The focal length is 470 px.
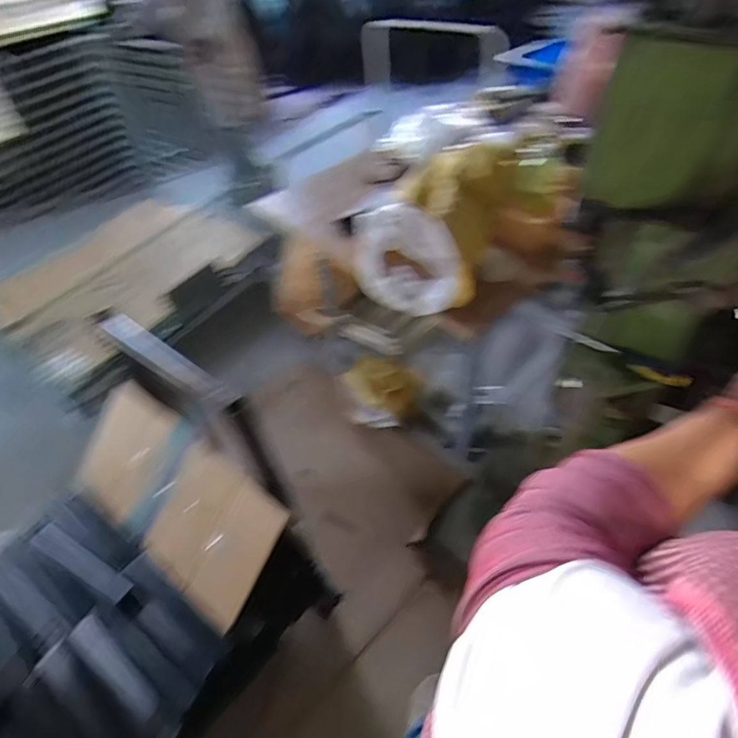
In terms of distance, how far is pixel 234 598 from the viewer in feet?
3.198

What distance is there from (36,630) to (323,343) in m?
1.299

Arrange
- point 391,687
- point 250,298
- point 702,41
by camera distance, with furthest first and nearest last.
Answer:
point 250,298
point 391,687
point 702,41

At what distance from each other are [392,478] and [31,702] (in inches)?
39.89

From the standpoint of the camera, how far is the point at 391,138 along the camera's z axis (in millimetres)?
1539

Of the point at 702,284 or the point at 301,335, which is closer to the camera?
the point at 702,284

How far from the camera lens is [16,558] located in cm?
114.4

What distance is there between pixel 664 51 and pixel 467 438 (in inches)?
55.31

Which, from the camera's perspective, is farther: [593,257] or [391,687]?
[391,687]

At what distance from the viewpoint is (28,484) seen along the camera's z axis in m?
1.385

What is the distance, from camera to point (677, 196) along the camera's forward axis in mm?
349

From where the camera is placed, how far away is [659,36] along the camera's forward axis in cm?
29.5

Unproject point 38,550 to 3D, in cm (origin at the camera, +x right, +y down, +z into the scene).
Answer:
(-79.6, 43.9, 113.7)

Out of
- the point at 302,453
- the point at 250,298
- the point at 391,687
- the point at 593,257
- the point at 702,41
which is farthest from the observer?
the point at 250,298

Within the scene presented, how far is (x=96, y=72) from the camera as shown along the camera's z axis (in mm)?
2079

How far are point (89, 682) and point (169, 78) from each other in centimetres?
226.2

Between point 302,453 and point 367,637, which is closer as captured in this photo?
point 367,637

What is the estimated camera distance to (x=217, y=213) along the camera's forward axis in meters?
2.659

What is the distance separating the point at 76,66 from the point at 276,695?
2558 mm

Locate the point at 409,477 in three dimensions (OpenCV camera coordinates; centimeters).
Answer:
(13.7, 36.2, 156.2)

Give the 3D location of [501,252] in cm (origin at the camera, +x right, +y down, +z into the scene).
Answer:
(31.7, -28.0, 111.7)

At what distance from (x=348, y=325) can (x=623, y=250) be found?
141.5 cm

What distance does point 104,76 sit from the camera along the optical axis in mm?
2097
